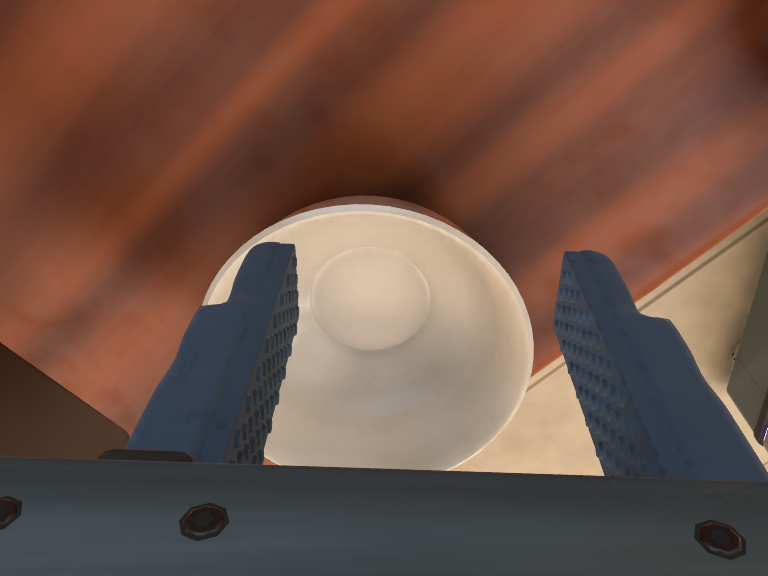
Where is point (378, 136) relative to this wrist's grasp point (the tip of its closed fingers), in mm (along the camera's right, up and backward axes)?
(-12, 61, -125)

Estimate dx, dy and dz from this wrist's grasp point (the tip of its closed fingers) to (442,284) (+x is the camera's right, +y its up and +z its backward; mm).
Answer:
(15, 1, -144)

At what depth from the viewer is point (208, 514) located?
0.231 ft

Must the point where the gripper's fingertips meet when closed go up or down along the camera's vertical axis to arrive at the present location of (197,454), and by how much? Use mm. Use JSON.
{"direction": "down", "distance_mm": 23}

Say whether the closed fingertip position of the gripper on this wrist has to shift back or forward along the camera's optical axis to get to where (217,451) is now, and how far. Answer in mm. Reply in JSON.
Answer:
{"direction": "back", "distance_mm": 65}

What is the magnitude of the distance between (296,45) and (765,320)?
3.507 ft

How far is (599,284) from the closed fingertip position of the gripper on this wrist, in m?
0.039

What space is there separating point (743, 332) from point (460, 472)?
126.3cm

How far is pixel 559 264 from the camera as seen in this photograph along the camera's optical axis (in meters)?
0.314

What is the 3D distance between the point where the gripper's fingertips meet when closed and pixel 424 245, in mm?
134

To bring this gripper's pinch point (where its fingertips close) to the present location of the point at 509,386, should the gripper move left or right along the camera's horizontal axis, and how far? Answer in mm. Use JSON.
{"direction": "right", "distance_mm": 40}

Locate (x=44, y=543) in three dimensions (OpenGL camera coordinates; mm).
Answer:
(-32, -24, -67)

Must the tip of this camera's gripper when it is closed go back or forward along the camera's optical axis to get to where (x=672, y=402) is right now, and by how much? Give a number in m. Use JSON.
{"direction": "back", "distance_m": 0.056}

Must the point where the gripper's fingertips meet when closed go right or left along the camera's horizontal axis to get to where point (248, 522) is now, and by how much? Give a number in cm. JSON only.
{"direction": "left", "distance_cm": 2.3}

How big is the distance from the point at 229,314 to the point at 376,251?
179 mm

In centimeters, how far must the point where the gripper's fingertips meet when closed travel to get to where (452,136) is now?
13.9

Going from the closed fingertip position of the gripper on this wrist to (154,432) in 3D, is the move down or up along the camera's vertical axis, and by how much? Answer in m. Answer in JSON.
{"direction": "down", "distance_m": 0.021}

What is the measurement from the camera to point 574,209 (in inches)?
11.87

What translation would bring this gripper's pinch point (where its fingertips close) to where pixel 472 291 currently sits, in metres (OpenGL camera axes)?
(0.028, -0.002, -0.138)

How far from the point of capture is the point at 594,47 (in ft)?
0.887
